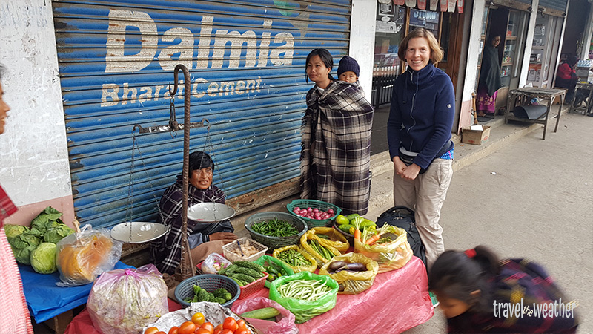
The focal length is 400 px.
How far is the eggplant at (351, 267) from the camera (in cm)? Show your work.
Opposite edges: (336, 269), (367, 269)
Physical span ≈ 21.3 cm
Span in the image = 367 - 336 = 31 px
Distance = focal length × physical span / span in the image = 400 × 21.3 / 31 = 274.8 cm
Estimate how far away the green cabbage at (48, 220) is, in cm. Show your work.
Opposite edges: (30, 229), (62, 213)
Physical span ≈ 25.8 cm
Span in the image = √((62 - 30)² + (229 - 213)²) = 36 px
Distance = focal length × physical span / span in the image = 400 × 25.8 / 36 = 286.7 cm
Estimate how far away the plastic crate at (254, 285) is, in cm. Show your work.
Opposite edges: (240, 292), (268, 276)
Physical span ≈ 20.8 cm
Span in the image = √((268 - 240)² + (292 - 276)²) = 32 px
Distance = focal length × physical span / span in the image = 400 × 20.8 / 32 = 260.0 cm
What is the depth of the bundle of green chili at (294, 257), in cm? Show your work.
Opposite edges: (282, 250), (309, 266)
Physical span ≈ 23.1 cm
Span in the image = √((309 - 282)² + (266 - 250)²) = 31 px
Distance = focal length × physical span / span in the image = 400 × 23.1 / 31 = 298.1 cm
